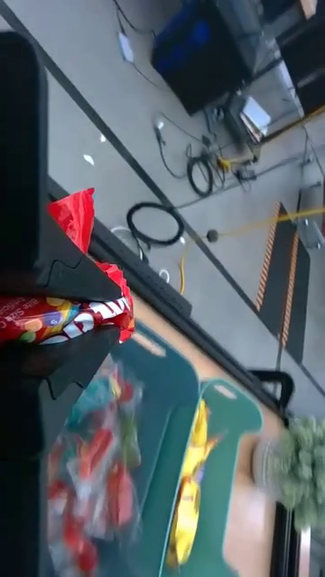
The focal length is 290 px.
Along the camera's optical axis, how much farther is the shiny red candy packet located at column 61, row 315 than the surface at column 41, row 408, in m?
0.03

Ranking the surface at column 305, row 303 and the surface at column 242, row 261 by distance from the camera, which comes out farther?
surface at column 305, row 303

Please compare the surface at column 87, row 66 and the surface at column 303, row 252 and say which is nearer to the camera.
surface at column 87, row 66

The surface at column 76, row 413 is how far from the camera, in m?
0.25

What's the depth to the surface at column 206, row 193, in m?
2.09

